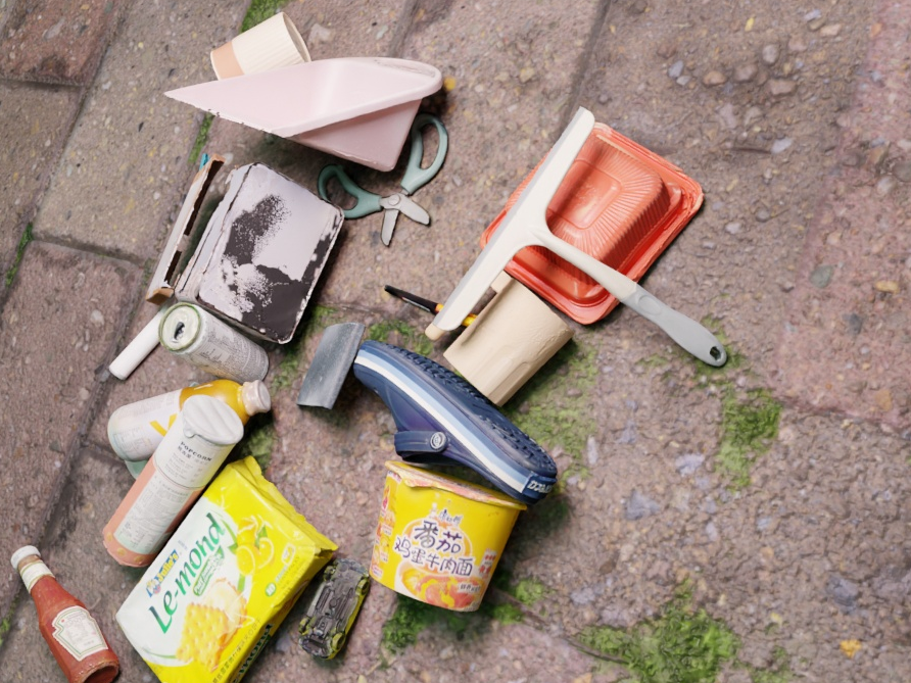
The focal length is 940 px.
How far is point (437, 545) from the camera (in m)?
0.83
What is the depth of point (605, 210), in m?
0.90
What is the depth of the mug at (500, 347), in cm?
94.5
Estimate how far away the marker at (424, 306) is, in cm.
102.3
